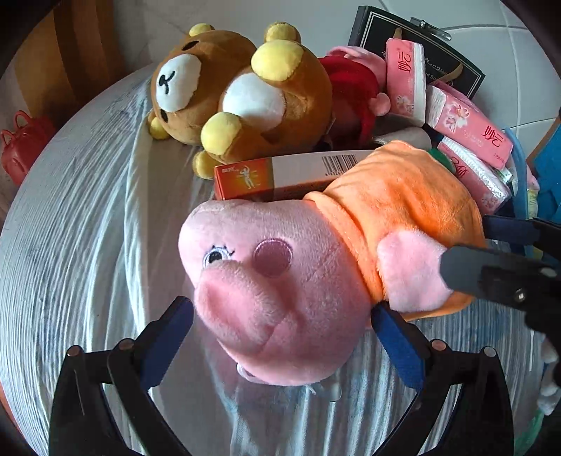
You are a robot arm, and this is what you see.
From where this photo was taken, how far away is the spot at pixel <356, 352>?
About 4.3in
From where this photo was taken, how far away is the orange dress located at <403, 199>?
About 3.3in
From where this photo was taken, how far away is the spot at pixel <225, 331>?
About 2.9in
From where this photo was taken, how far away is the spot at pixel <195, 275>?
About 3.8in
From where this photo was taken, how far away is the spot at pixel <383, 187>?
About 3.4in
